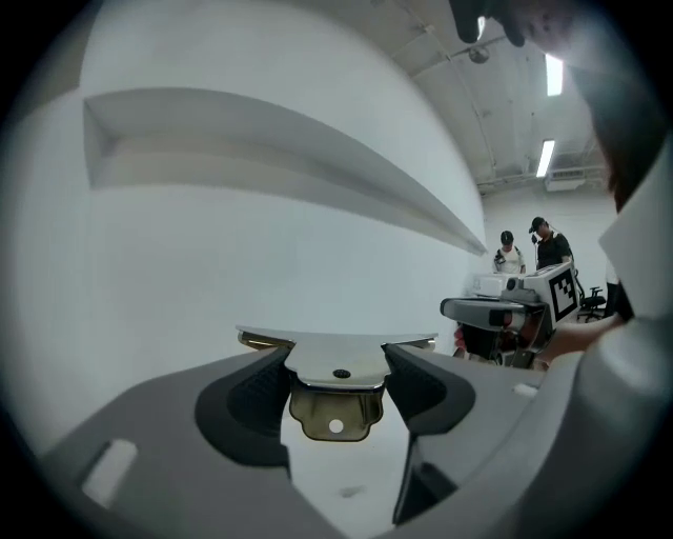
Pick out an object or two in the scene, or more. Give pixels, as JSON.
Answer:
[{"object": "metal bracket", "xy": [334, 357]}]

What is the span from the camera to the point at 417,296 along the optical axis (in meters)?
0.839

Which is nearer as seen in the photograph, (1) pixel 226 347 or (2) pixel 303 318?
(1) pixel 226 347

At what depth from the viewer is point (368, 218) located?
1.973ft

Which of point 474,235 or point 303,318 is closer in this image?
point 303,318

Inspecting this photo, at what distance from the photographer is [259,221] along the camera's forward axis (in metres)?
0.373

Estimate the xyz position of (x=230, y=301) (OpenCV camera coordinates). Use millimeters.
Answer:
(-252, 80, 333)

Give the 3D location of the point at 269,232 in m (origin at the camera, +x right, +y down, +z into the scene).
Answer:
(-0.174, -0.094, 0.390)

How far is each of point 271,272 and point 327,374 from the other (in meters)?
0.357

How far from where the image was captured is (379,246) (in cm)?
63.5

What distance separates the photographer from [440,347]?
111.8 centimetres

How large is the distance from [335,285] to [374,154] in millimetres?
427

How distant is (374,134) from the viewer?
39.7cm

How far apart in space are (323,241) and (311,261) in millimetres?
74

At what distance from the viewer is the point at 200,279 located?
294mm

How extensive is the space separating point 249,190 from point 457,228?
5.128ft

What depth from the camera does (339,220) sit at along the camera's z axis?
51.8cm

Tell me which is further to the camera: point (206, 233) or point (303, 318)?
point (303, 318)
